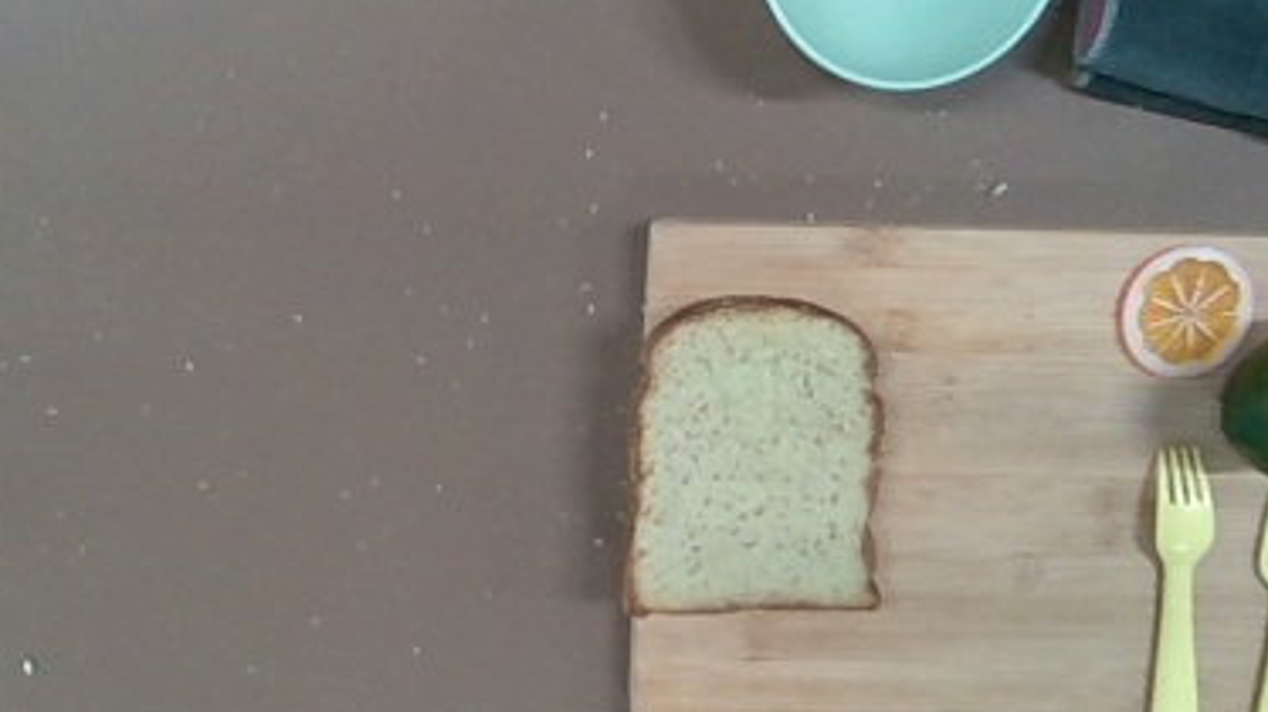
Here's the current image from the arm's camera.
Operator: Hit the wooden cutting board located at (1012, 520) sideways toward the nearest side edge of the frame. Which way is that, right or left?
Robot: right
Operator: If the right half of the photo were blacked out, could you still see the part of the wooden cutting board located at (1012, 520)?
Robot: no
